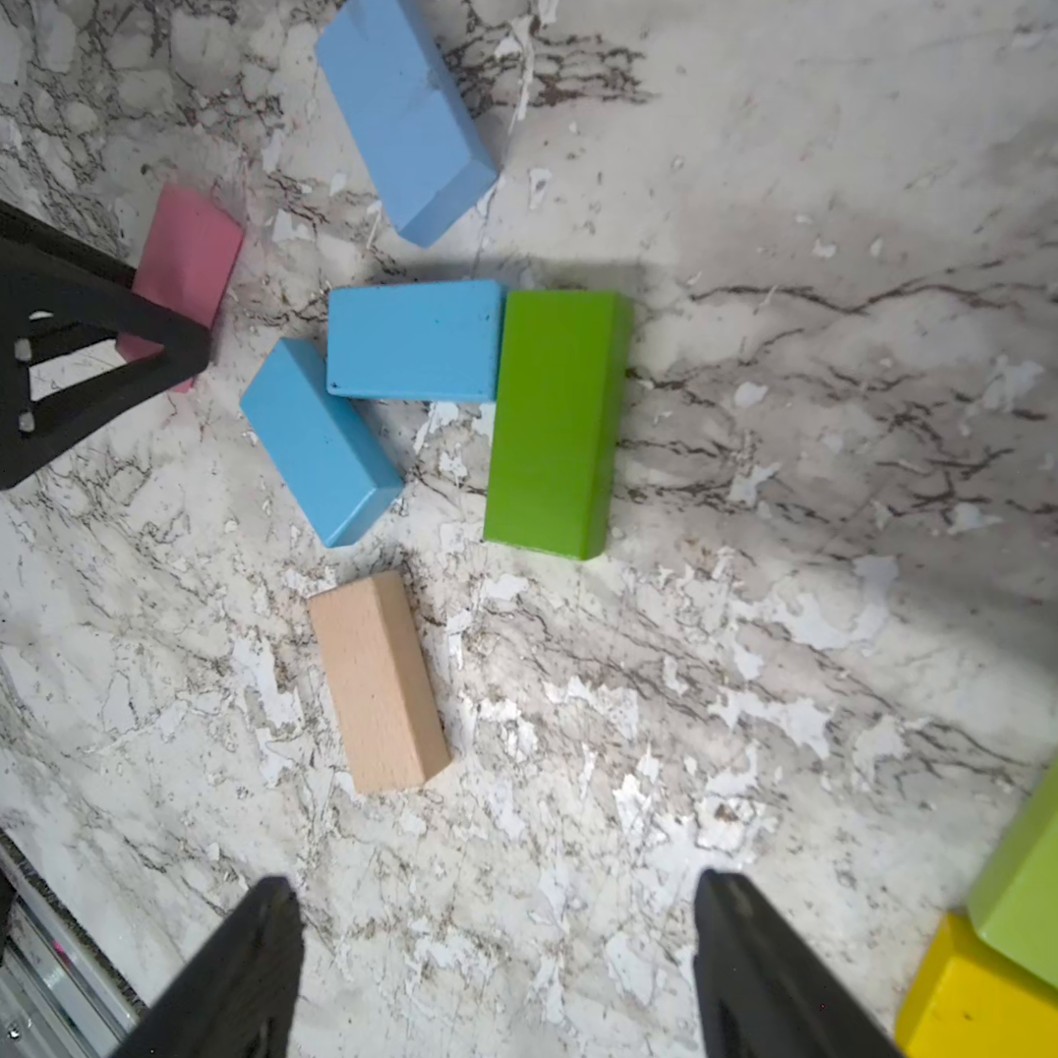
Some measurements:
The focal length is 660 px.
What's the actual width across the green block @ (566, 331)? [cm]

3.1 cm

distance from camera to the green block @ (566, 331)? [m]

0.159 m

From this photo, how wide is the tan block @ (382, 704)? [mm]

31 mm

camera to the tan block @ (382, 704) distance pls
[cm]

19.8 cm

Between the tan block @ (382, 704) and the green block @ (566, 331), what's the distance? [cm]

11.2 cm

